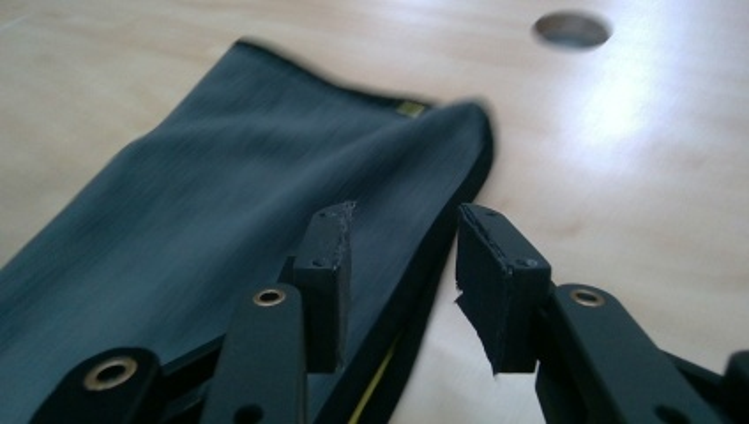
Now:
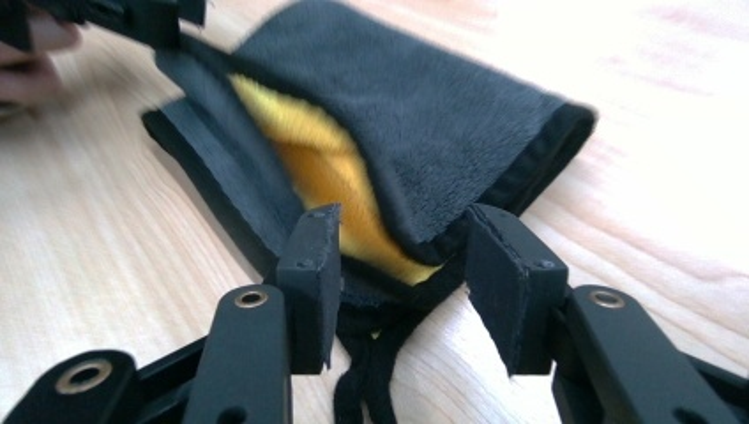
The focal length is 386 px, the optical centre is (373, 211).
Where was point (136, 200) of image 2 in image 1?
out of view
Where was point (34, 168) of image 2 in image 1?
out of view
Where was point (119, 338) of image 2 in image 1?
out of view
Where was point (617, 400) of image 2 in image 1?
on the gripper
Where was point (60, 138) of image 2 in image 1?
out of view
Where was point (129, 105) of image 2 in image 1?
out of view
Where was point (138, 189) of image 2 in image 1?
out of view
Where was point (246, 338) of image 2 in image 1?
on the gripper
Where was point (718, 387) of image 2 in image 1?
on the gripper
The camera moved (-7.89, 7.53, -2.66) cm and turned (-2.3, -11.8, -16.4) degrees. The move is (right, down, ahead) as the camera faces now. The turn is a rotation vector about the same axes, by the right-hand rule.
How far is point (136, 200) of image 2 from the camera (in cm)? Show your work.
In image 1: out of view, so can't triangulate
Estimated depth: about 20.1 cm
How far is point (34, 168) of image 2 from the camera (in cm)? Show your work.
In image 1: out of view, so can't triangulate
Estimated depth: about 22.7 cm
